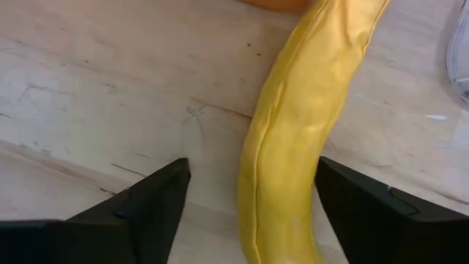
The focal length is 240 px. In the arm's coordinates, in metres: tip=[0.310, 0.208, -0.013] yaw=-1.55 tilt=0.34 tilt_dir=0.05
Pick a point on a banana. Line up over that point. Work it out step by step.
Banana: pixel (293, 139)
Spot straight below the gripper: (256, 171)
Gap right in the image ~ 0.011 m
Gap up in the image ~ 0.016 m
Image right, in the arm's axes = (cos(yaw), sin(yaw)) = (cos(-1.55), sin(-1.55)) = (0.021, -1.000)
Image up, in the arm's axes = (-sin(yaw), cos(yaw)) = (1.000, 0.021)
Move = gap right * image right + gap up * image up = 0.011 * (0.021, -1.000) + 0.016 * (1.000, 0.021) = (0.016, -0.011) m
New position = tip + move = (0.310, 0.208) + (0.016, -0.011) = (0.326, 0.197) m
Distance to move = sqrt(0.016**2 + (-0.011)**2) = 0.019 m
Lined up to begin with (within 0.02 m)? 0.019 < 0.02, so yes
